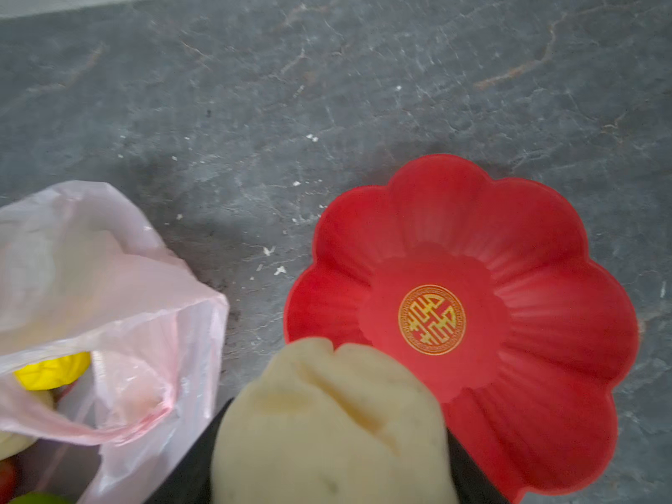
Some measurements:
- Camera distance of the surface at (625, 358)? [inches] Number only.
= 8.0
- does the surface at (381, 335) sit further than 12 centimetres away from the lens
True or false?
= True.
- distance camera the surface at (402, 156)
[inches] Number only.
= 11.9
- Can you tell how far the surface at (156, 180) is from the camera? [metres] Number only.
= 0.329
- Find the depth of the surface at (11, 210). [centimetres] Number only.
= 20.9
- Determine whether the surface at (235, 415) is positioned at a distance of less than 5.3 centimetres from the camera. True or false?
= False.
